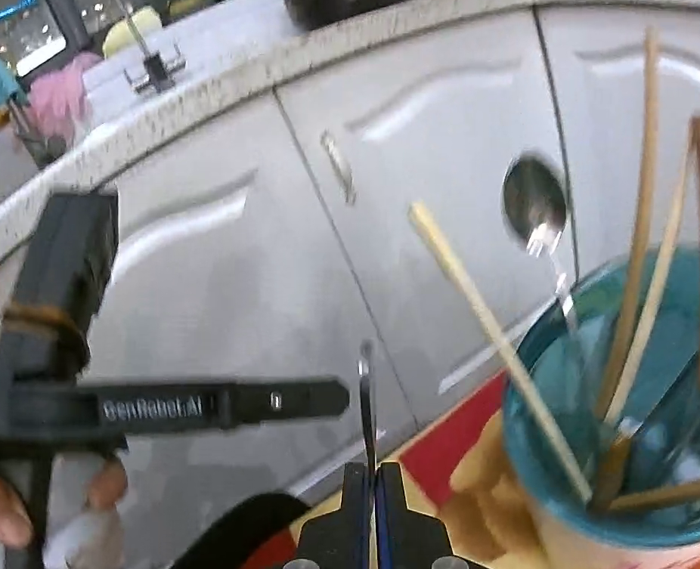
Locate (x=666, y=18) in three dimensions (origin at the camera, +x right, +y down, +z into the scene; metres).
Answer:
(0.407, -0.377, 0.438)

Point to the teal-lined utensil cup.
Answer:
(659, 412)

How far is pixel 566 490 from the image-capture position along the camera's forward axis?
0.151 m

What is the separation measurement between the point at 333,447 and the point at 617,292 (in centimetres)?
66.3

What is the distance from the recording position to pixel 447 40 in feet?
1.919

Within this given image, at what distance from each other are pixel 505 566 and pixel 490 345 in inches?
26.86

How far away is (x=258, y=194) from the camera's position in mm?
550

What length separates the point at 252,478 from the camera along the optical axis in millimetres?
692

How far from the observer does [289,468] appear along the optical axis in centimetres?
72.3

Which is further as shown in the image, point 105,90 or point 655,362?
point 105,90

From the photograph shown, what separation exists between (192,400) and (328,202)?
47.7 cm

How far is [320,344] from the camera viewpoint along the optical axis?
0.668 m

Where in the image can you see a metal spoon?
(367,397)

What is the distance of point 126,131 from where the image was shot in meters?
0.431

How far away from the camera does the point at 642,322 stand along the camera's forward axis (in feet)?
0.500

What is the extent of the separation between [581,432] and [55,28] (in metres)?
1.279

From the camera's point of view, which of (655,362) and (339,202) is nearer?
(655,362)

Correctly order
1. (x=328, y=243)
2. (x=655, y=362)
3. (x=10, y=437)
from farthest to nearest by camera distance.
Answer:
(x=328, y=243) → (x=655, y=362) → (x=10, y=437)

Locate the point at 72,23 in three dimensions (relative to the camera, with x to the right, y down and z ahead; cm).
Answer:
(-67.1, -67.4, 86.5)
